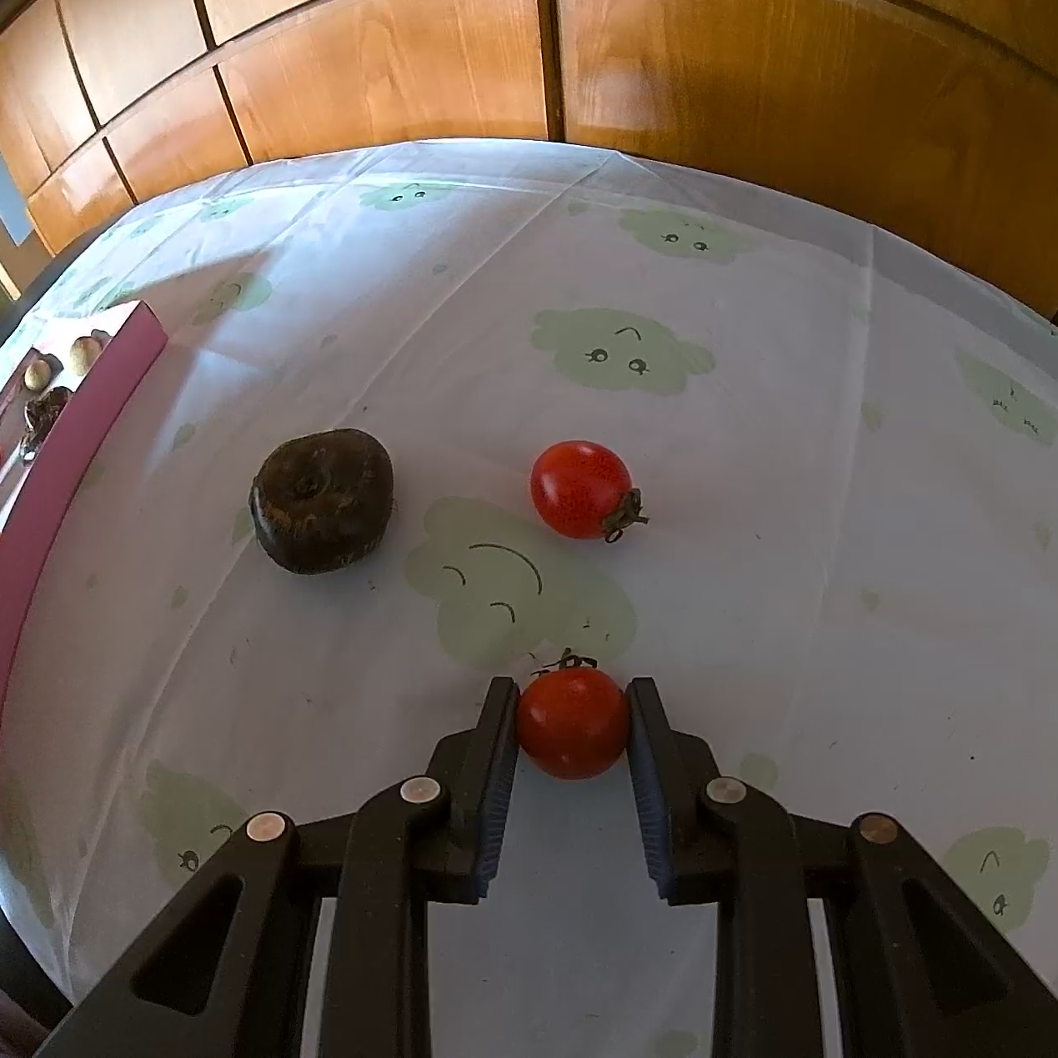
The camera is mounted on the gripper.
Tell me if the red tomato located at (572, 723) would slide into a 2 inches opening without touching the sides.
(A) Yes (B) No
A
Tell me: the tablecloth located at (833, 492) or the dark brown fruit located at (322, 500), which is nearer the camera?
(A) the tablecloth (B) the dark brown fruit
B
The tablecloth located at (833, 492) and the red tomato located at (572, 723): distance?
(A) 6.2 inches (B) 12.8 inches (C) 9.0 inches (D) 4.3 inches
D
